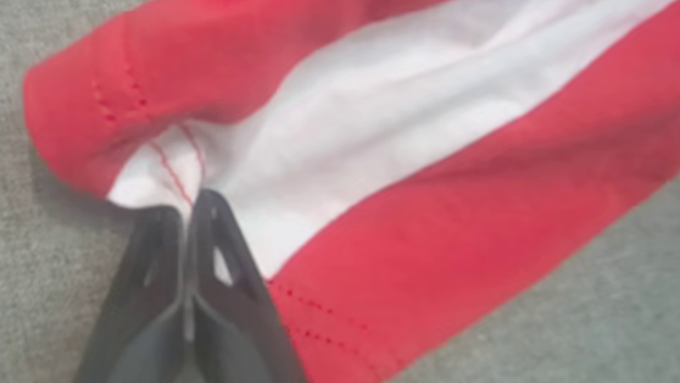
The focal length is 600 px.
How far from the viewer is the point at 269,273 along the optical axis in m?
0.107

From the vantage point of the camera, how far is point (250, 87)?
93mm

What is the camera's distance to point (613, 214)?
0.468 feet

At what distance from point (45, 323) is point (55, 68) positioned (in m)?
0.041

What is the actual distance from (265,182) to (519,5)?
0.061 meters

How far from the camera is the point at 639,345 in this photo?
145mm

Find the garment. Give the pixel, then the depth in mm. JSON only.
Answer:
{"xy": [490, 53], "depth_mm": 121}

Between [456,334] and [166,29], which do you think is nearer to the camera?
[166,29]

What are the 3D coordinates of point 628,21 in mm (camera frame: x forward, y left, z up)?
(139, -59, 36)

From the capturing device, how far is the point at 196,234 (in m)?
0.089

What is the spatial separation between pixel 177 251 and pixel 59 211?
0.087 feet

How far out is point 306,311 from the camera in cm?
10.6

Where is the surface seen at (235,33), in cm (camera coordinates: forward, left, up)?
(8.9, 1.5, 2.4)

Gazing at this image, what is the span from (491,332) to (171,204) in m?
0.070

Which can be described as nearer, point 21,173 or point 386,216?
point 21,173

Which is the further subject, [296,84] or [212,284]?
[296,84]

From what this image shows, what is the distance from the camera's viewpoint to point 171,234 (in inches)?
3.52

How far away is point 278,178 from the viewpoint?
10.8cm
